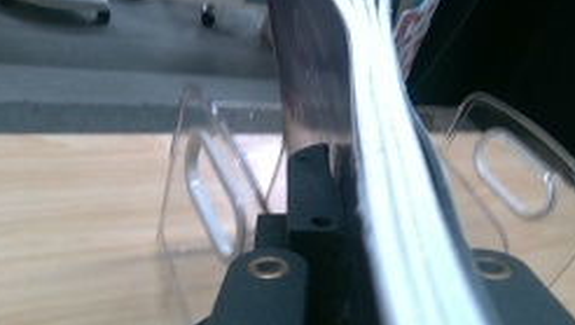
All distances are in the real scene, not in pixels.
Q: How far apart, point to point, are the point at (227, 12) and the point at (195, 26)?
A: Straight line: 0.27 meters.
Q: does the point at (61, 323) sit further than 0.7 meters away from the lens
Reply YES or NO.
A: NO
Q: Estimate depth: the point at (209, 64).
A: About 1.93 meters.
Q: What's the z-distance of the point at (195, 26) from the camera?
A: 2.15 meters from the camera.
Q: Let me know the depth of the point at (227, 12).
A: The depth is 2.36 meters.
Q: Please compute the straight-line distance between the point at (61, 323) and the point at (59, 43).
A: My estimate is 1.64 meters.
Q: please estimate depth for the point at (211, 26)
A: 2.19 meters, roughly.
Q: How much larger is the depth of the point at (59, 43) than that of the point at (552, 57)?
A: About 0.24 meters.
